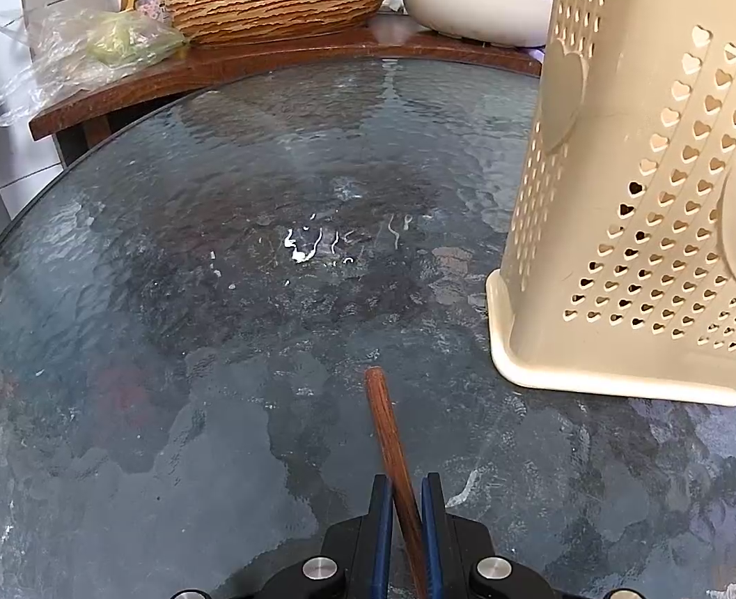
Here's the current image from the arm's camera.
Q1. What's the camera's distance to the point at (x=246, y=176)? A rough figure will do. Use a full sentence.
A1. Seen from the camera, the point at (x=246, y=176) lies at a depth of 26 cm.

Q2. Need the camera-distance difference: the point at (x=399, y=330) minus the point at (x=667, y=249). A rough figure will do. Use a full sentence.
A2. With the point at (x=667, y=249) set to zero depth, the point at (x=399, y=330) sits at 7 cm.

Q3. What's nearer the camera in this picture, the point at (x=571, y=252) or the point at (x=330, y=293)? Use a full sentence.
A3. Between the point at (x=330, y=293) and the point at (x=571, y=252), the nearer to the camera turns out to be the point at (x=571, y=252).

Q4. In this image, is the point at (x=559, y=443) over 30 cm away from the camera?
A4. nope

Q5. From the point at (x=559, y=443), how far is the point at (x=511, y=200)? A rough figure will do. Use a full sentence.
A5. The straight-line distance between the point at (x=559, y=443) and the point at (x=511, y=200) is 16 cm.

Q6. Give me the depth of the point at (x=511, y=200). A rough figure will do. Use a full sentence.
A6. The camera is separated from the point at (x=511, y=200) by 25 cm.

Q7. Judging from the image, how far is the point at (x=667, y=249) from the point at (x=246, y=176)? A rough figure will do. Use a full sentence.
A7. distance from the point at (x=667, y=249) to the point at (x=246, y=176) is roughly 24 cm

